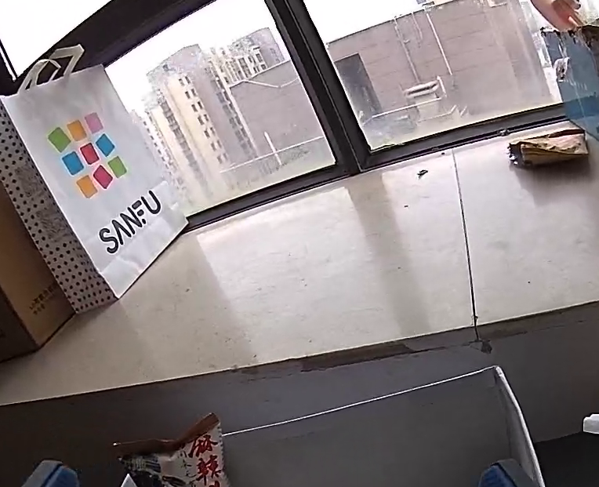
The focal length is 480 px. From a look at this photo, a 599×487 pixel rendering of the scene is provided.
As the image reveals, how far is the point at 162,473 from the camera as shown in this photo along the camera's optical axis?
0.302 metres

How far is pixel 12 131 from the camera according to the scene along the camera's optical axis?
662 millimetres

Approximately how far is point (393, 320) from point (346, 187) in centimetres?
46.4

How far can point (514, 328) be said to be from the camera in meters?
0.313

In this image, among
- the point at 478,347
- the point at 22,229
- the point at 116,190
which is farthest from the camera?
the point at 116,190

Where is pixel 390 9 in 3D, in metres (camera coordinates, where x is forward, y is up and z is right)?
(0.769, 0.417, 0.161)

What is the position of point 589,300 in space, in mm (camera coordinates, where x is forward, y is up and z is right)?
(292, -31, 203)

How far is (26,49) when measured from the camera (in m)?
0.966

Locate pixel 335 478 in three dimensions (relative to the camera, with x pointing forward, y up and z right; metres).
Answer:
(0.333, -0.176, 0.029)

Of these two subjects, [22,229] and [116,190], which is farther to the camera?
[116,190]

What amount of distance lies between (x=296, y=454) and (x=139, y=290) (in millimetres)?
498

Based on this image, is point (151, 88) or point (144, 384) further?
point (151, 88)

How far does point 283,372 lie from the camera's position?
0.385m

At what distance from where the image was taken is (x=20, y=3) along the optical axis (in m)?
0.913

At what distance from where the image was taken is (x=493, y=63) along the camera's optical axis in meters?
0.763

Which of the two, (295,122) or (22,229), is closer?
(22,229)

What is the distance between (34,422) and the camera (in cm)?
54.1

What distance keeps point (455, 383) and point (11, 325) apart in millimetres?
706

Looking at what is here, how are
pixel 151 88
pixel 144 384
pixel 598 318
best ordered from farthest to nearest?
pixel 151 88 > pixel 144 384 > pixel 598 318

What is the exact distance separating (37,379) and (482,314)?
0.574 metres

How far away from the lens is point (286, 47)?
0.820m

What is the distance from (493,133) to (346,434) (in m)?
0.634

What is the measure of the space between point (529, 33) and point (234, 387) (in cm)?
74.9
